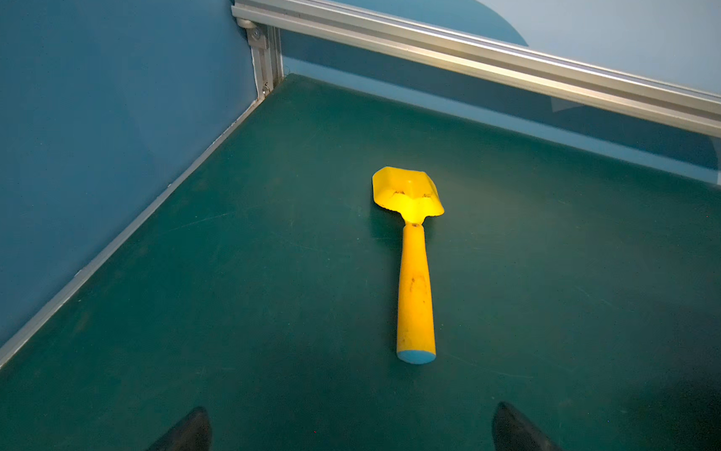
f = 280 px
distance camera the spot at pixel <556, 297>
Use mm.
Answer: Roughly 239 mm.
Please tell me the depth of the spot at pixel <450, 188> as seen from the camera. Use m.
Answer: Close to 0.308 m.
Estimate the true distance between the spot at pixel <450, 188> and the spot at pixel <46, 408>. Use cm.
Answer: approx 34.6 cm
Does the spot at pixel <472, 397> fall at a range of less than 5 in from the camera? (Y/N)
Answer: N
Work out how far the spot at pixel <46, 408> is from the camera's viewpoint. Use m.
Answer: Around 0.151 m.
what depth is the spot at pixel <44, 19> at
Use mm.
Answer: About 195 mm from the camera.
